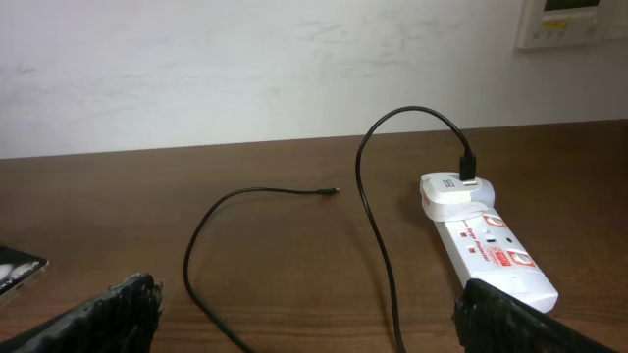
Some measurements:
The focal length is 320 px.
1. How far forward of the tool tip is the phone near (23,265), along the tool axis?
213 mm.
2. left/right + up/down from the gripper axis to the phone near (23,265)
Left by 332 mm, then down by 173 mm.
